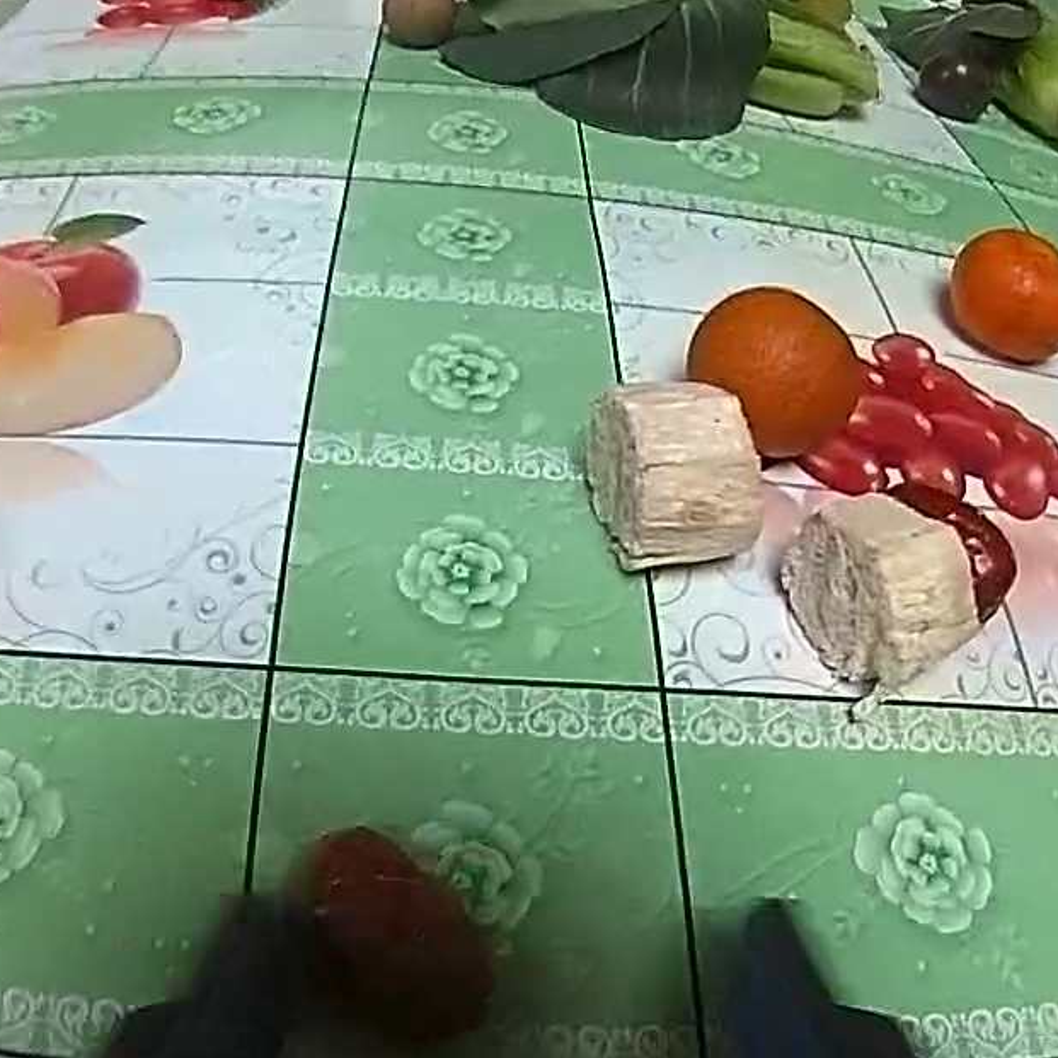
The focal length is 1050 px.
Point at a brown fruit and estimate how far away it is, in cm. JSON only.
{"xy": [770, 348], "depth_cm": 16.9}
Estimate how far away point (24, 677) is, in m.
0.145
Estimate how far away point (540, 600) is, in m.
0.164
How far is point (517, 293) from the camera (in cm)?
20.9
